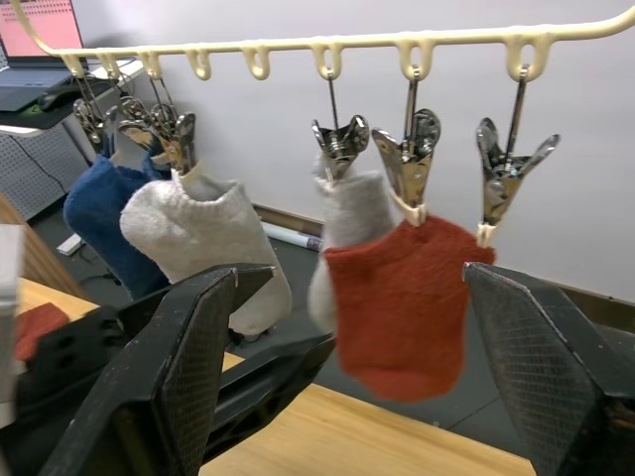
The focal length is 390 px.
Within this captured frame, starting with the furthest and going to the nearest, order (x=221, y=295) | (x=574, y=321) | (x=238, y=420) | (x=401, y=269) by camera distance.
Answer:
(x=401, y=269)
(x=238, y=420)
(x=221, y=295)
(x=574, y=321)

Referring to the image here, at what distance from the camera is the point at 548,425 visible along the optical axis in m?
0.068

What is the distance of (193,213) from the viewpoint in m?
0.236

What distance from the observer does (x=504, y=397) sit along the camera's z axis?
0.276 feet

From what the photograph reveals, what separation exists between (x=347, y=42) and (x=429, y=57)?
0.039 meters

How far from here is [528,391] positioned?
74mm

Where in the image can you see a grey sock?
[341, 233]

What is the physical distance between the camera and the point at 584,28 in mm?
131

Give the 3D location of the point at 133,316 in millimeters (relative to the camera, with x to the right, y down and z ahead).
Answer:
(-85, 37, 180)

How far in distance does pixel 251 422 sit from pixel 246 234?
0.484 feet

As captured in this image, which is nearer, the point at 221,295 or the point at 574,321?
the point at 574,321

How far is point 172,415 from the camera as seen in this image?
2.47 inches

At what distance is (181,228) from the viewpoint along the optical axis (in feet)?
0.792

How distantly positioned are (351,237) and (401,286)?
0.037 metres

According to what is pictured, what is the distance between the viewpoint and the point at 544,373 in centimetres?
6.9

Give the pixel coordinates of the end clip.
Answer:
(506, 164)

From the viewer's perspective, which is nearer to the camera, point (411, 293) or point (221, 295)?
point (221, 295)

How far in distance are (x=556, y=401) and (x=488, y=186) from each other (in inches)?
4.72

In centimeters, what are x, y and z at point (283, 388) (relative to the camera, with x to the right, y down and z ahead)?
(-1.2, 5.2, 13.4)
